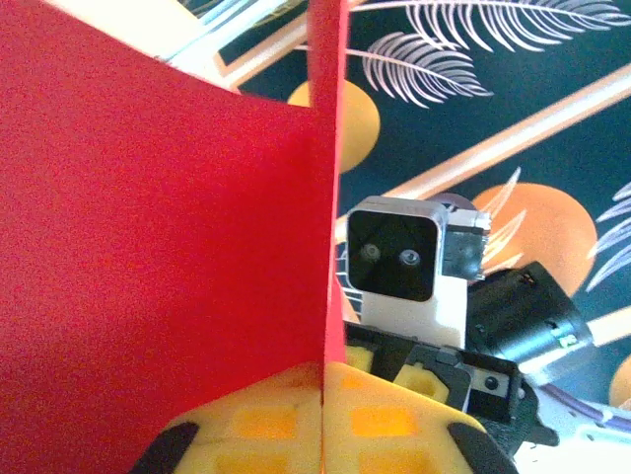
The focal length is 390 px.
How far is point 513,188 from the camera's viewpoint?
642mm

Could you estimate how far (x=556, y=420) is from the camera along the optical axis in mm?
291

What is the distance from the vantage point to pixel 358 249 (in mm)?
192

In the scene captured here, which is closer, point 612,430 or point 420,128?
point 612,430

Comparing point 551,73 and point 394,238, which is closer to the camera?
point 394,238

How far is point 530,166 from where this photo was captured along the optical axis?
63.2 centimetres

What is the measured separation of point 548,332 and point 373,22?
627mm

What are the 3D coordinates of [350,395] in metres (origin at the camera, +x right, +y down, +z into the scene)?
(0.007, 0.030, 0.074)

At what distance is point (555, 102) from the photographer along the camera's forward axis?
2.018 feet

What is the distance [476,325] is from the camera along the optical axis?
237 millimetres

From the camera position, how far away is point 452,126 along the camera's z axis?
0.658 meters

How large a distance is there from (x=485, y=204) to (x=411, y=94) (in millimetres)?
227

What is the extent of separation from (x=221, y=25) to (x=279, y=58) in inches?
4.64

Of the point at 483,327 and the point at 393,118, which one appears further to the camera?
the point at 393,118

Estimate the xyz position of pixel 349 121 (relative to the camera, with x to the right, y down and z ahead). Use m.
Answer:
(0.064, -0.210, 0.698)

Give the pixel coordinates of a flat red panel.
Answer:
(148,247)

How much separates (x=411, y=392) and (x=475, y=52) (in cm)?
70.5

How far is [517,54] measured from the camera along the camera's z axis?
2.052ft
